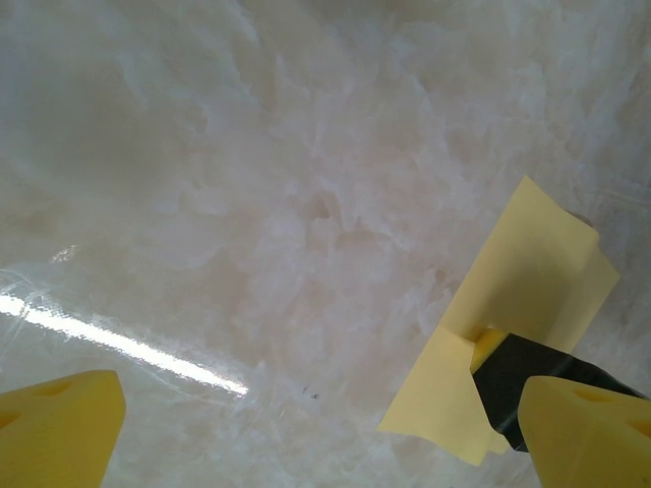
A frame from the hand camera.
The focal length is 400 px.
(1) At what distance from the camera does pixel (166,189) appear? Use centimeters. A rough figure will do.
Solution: Around 16 cm.
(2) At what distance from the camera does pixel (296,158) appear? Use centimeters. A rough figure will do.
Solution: Around 18 cm.
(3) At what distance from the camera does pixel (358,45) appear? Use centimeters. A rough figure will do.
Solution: Around 17 cm.
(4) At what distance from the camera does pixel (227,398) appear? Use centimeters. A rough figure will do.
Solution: Around 20 cm.
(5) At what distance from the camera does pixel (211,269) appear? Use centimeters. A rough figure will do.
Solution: Around 17 cm.
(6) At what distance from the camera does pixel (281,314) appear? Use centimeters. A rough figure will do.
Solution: Around 20 cm.
